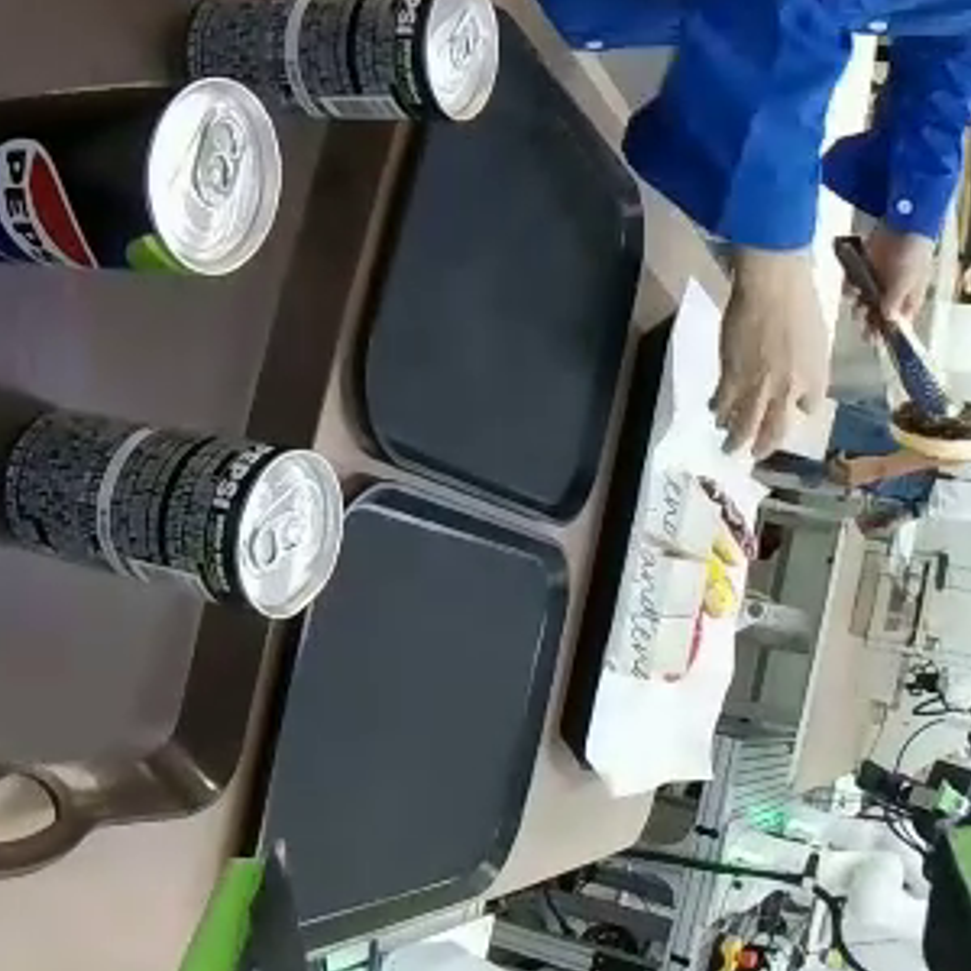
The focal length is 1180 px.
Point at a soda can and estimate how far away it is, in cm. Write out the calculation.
Position in the image: (212, 516)
Edge pixels: (159, 581), (185, 434)
Span in the image = √((185 - 159)² + (581 - 434)²) = 149 px
True span ≈ 4.5 cm
Distance = focal length · true span / span in the image = 1180 · 4.5 / 149 = 35.6 cm
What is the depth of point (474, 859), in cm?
81.5
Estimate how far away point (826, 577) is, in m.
2.848
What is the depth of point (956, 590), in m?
4.241
